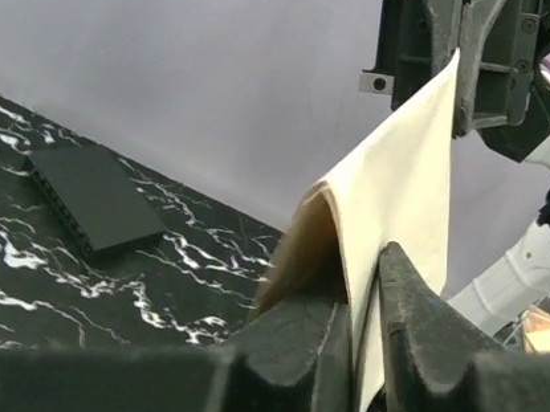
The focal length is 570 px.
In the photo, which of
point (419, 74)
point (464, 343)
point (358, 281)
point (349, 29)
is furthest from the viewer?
point (349, 29)

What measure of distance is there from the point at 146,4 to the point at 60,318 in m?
0.398

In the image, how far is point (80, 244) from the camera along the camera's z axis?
711 millimetres

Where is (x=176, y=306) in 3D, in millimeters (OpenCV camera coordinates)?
(-112, 118, 717)

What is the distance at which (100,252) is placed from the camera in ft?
2.284

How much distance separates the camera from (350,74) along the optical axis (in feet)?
2.551

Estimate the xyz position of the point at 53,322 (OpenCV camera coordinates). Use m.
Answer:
(-0.219, 0.117, 0.632)

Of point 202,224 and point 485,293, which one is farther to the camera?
point 202,224

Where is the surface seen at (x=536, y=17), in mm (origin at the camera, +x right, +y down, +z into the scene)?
(116, -84, 236)

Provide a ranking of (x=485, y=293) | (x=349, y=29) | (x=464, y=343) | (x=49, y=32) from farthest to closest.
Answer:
1. (x=49, y=32)
2. (x=349, y=29)
3. (x=485, y=293)
4. (x=464, y=343)

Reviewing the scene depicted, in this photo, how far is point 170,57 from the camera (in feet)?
2.626

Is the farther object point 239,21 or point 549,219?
point 239,21

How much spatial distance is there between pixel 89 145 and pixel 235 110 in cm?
20.1

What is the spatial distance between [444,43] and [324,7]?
56.7 cm

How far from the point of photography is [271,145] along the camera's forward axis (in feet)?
2.823

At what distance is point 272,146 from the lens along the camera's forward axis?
2.822 ft

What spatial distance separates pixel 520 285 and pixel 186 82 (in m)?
0.517

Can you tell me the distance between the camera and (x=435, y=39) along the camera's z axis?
198 mm

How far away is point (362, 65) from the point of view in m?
0.766

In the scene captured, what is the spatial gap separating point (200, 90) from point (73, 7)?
18.8 centimetres

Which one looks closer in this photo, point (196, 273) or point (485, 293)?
point (485, 293)

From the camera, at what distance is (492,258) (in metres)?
0.958

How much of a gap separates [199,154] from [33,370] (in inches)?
33.79
